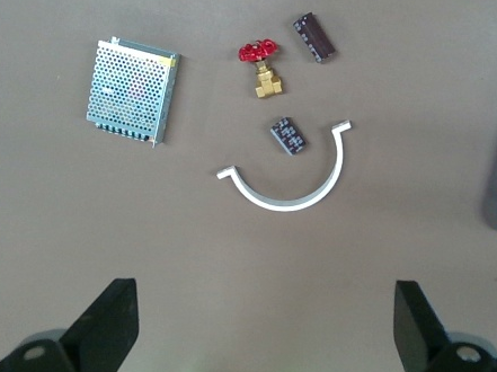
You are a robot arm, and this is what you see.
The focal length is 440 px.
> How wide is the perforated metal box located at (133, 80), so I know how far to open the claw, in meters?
Close to 0.108 meters.
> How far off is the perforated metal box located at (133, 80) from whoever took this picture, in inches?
Roughly 23.1 inches.
